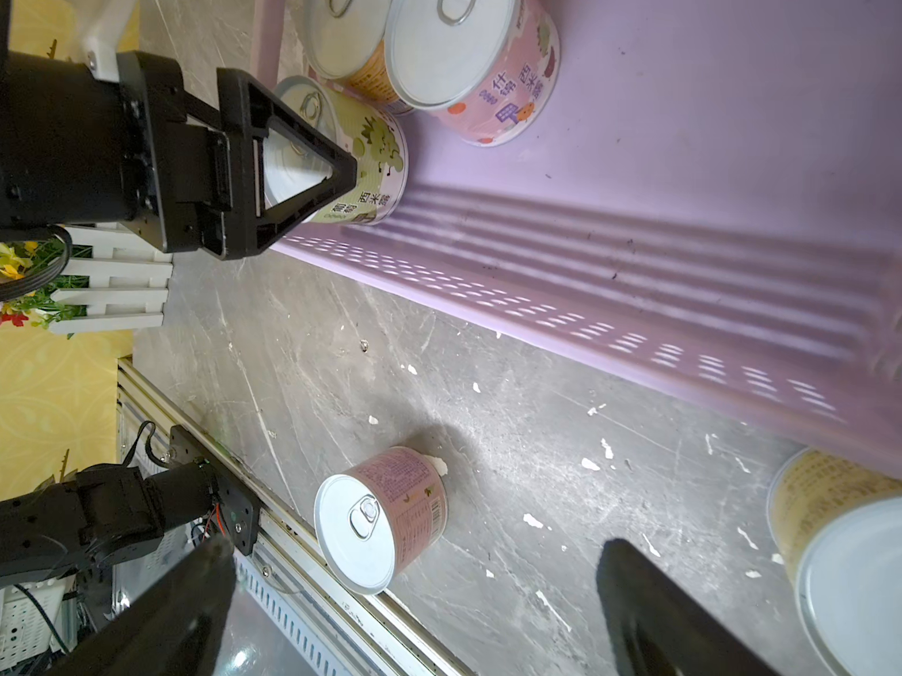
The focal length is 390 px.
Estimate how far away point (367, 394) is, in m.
0.329
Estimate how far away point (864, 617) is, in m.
0.125
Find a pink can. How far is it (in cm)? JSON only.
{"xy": [471, 44], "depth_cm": 18.7}
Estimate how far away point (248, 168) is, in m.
0.158
